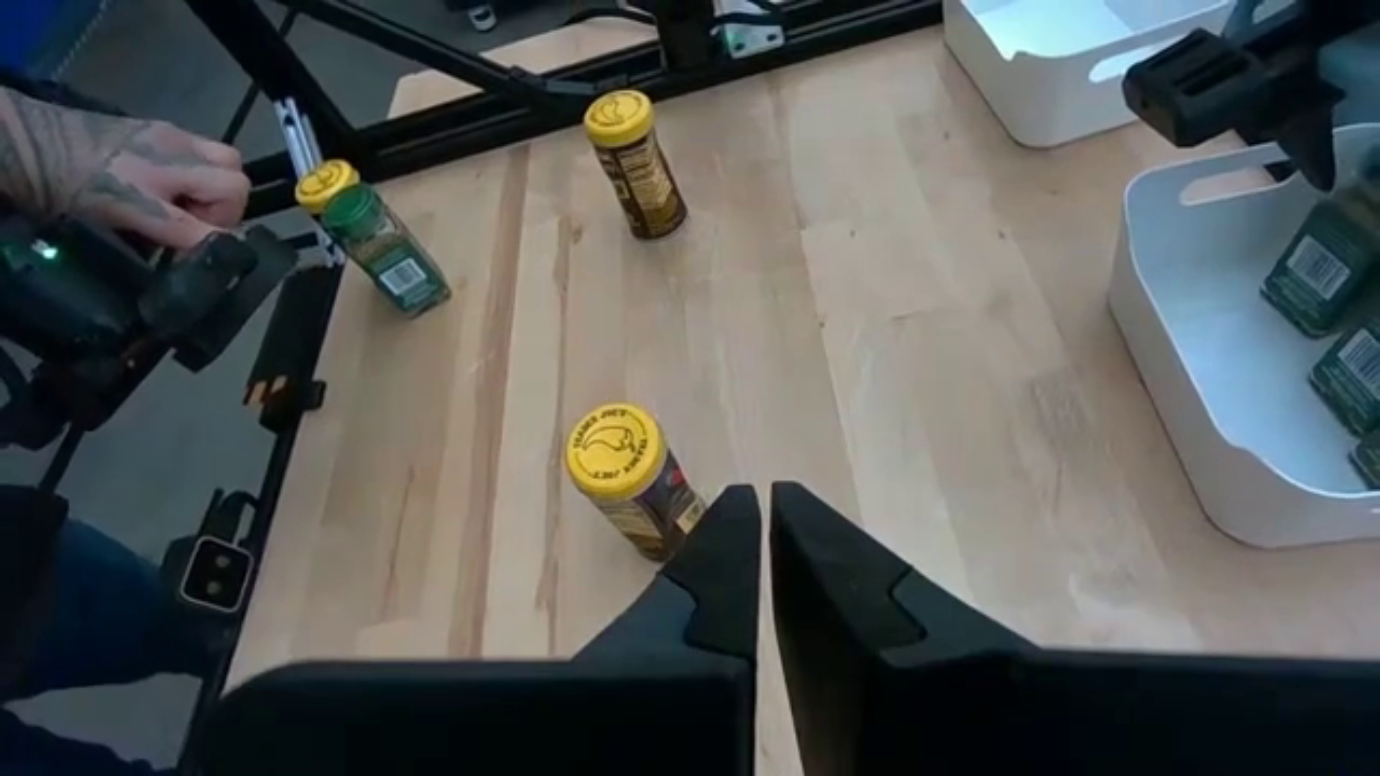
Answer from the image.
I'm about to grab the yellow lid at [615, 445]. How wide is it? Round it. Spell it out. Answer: Five centimetres
